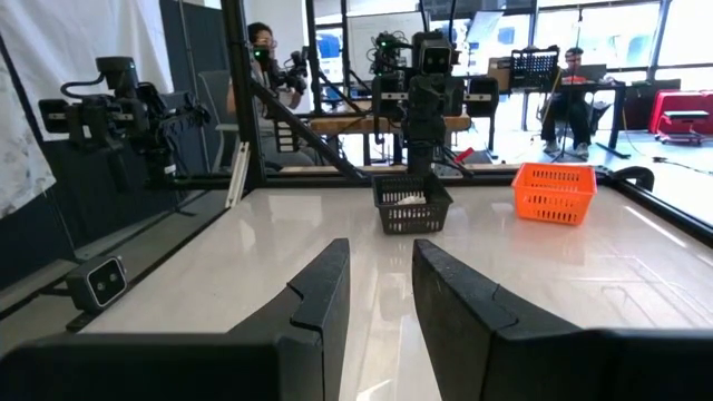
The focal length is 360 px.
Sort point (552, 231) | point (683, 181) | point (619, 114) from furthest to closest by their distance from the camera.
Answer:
point (619, 114)
point (683, 181)
point (552, 231)

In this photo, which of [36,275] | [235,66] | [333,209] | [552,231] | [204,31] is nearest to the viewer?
[552,231]

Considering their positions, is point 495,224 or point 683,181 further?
point 683,181

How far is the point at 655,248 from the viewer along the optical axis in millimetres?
456

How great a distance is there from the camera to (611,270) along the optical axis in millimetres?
419

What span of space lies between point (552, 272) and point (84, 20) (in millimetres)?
3119

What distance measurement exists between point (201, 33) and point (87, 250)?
2.203 metres

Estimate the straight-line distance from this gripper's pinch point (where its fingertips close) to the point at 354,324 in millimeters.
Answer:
271

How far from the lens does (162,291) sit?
435 millimetres

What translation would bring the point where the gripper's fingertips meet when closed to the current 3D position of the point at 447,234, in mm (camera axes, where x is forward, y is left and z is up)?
(426, -128, -30)

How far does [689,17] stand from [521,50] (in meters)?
1.628

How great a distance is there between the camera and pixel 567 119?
124.87 inches

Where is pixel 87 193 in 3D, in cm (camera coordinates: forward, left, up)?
(257.5, 189.2, 5.6)

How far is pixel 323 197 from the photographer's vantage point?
72.5 cm

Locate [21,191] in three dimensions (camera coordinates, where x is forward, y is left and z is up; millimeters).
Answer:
(2129, 1954, 59)

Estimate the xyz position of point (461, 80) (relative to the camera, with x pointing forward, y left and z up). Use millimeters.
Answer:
(541, -162, 179)

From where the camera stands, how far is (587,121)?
3138mm

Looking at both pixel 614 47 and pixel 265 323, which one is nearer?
pixel 265 323

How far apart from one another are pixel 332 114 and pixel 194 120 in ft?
4.485

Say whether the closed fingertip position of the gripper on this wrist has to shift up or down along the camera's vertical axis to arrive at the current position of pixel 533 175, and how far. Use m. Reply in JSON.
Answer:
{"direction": "up", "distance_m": 0.061}

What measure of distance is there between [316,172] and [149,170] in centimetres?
38.9

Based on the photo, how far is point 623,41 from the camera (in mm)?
3205

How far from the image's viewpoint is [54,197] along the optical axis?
236.0 cm

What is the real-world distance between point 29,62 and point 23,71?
65mm

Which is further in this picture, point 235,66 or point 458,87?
point 235,66

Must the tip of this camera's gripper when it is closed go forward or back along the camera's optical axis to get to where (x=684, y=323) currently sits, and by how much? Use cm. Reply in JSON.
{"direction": "forward", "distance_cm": 22.1}

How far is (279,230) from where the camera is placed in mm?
587
